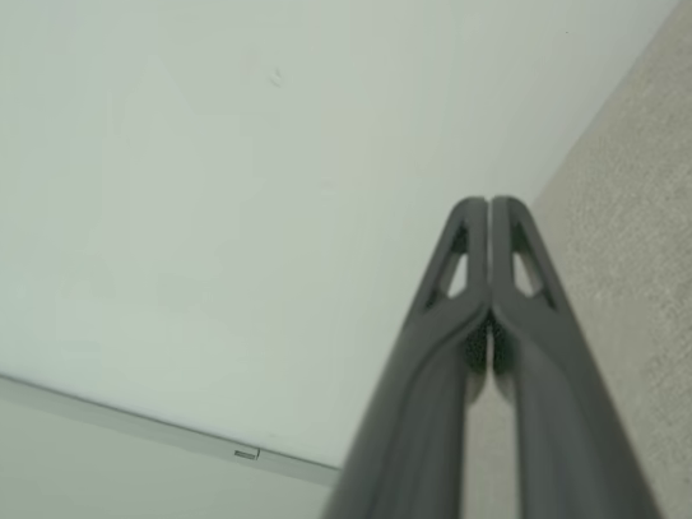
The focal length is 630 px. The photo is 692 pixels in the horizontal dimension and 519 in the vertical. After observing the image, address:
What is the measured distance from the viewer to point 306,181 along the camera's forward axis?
29.02 inches

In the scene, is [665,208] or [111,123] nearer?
[665,208]

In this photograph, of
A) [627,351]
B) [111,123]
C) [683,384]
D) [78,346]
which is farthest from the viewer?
[78,346]

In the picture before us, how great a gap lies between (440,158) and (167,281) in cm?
40.7

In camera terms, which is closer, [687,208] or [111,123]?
[687,208]

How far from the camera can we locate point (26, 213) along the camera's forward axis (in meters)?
0.853

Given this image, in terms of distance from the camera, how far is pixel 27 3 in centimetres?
66.7

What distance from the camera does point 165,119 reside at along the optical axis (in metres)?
0.722

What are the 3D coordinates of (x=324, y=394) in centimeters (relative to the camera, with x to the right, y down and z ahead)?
(-2.7, 19.5, 97.8)

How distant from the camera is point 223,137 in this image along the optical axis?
0.721m

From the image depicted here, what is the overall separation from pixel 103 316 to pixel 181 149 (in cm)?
31.8

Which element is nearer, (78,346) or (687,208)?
(687,208)

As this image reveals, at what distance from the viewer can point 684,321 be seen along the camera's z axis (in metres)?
0.230

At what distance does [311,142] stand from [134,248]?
292mm

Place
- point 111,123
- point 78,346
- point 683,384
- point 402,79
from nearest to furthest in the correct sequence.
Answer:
point 683,384 < point 402,79 < point 111,123 < point 78,346

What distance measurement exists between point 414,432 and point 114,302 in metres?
0.915

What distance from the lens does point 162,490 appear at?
1.075 metres

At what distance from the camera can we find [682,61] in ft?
0.979

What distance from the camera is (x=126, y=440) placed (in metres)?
1.107

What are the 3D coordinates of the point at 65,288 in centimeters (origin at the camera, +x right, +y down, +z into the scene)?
(-36.3, 3.3, 92.8)

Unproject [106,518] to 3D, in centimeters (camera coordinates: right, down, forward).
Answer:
(-33.4, 36.6, 102.9)

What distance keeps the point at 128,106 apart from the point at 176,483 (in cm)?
62.9

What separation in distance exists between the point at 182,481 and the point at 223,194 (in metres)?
0.538
